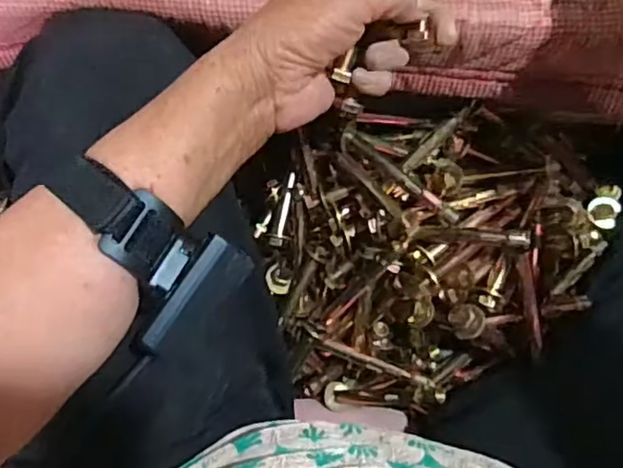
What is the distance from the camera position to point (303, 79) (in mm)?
306

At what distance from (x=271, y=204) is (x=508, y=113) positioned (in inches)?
8.10

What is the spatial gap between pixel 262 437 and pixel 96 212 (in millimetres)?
176

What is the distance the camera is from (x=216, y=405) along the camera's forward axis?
374mm

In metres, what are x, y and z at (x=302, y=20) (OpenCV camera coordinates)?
(-0.006, -0.105, 0.288)

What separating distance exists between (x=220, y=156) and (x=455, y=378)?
0.319 metres

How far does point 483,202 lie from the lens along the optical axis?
1.548 feet

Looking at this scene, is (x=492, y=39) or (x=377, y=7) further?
(x=492, y=39)

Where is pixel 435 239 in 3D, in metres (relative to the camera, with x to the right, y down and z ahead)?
(0.091, 0.002, 0.474)

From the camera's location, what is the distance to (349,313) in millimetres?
515

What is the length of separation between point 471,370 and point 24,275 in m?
0.384

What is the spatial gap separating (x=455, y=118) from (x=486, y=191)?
60mm

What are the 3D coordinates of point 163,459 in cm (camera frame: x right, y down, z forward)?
(-8.6, 12.7, 34.4)

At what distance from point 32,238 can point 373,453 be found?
0.723ft

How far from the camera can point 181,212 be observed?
290mm

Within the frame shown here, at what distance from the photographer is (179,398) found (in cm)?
34.3

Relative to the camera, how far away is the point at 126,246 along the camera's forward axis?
269mm

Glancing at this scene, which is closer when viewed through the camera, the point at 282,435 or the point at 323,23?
the point at 323,23

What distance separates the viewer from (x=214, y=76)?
0.945 feet

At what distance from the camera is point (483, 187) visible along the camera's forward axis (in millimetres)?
468
